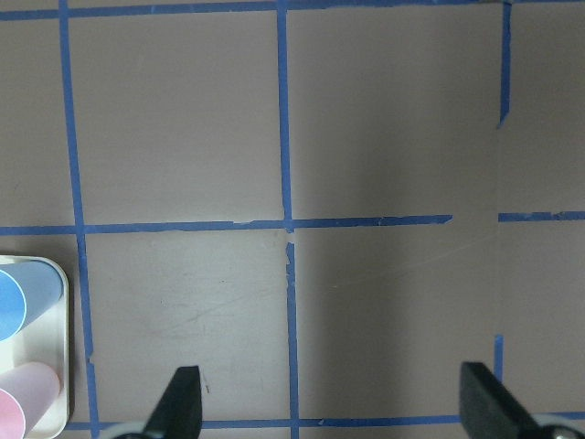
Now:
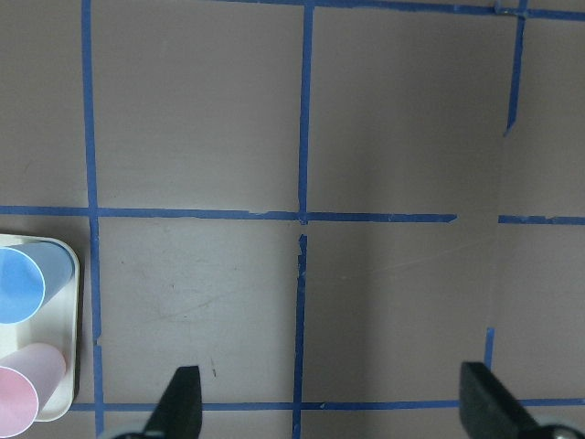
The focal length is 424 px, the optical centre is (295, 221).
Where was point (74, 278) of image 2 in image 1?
[63, 296]
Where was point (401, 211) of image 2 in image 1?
[392, 214]
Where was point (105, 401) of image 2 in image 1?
[100, 419]
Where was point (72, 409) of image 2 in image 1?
[67, 428]
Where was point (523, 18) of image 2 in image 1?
[509, 4]
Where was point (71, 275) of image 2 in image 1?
[61, 294]
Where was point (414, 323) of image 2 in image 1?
[414, 332]
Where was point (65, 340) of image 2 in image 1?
[58, 359]
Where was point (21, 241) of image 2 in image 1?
[12, 261]
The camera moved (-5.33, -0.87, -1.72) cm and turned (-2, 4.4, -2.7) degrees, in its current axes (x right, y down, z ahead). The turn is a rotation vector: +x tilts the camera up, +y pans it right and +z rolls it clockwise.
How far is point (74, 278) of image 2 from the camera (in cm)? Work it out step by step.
In image 1: (63, 296)
Lens distortion: small
Corrected for the turn = (63, 296) rotated by (2, -4.4, 2.7) degrees = (17, 272)
Parallax in x = 17 - 74 = -57 px
Pixels from centre = 17 - 295 = -278 px
Depth = (focal length * move right - pixels from centre * move ahead) / parallax = (424 * (-5.33) - (-278) * (-1.72)) / (-57) = (-2259.92 - 478.16) / (-57) = -2738.08 / (-57) = 48.0 cm
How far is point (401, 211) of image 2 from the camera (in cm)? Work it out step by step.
In image 1: (392, 214)
Lens distortion: small
Corrected for the turn = (392, 214) rotated by (2, -4.4, 2.7) degrees = (359, 203)
Parallax in x = 359 - 401 = -42 px
Pixels from centre = 359 - 295 = 64 px
Depth = (focal length * move right - pixels from centre * move ahead) / parallax = (424 * (-5.33) - 64 * (-1.72)) / (-42) = (-2259.92 - (-110.08)) / (-42) = -2149.84 / (-42) = 51.2 cm
